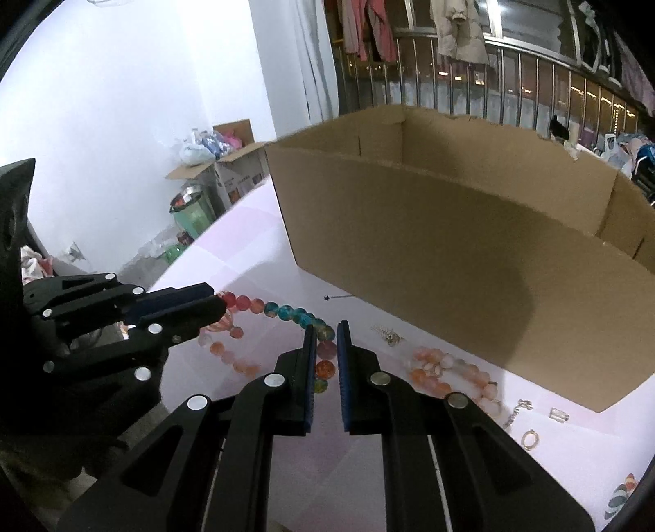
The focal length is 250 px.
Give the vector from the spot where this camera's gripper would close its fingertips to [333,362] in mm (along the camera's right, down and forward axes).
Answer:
(4, 13, 0)

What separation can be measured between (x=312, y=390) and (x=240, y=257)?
21.3cm

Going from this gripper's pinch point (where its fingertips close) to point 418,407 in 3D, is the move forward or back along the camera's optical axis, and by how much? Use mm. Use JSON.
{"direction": "back", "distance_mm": 66}

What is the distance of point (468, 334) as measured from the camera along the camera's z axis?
14.3 centimetres

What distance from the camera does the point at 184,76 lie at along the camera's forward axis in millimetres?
988

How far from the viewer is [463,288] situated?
12.4cm

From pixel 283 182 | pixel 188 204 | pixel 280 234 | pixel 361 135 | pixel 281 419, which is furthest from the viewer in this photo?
pixel 188 204

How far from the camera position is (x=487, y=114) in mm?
1485

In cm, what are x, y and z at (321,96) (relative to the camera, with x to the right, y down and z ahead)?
(-1.3, -95.9, 114.7)

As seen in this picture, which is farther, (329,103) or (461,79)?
(461,79)

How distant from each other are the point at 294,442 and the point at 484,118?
241.3 centimetres

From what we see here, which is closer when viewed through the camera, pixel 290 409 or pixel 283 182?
pixel 290 409

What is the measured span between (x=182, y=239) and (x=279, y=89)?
0.91 m

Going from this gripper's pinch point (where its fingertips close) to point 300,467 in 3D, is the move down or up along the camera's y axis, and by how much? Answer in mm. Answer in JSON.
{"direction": "down", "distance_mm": 80}

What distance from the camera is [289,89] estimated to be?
41.73 inches

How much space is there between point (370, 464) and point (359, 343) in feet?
0.28

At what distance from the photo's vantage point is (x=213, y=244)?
0.970ft

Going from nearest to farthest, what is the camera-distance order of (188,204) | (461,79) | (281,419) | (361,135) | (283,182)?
(281,419)
(283,182)
(361,135)
(188,204)
(461,79)

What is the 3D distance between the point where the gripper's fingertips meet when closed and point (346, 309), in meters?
0.07

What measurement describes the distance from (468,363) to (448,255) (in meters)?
0.09

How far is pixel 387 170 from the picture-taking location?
0.11 meters

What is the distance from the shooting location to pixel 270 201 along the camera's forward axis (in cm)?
35.7

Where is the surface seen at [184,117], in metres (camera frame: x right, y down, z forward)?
(-0.845, -0.931, 1.141)

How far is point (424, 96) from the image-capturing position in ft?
5.62

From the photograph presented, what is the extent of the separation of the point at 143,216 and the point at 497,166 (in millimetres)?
1621

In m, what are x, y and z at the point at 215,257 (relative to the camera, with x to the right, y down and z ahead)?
(-0.127, -0.017, 0.276)

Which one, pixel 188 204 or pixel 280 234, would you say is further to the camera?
pixel 188 204
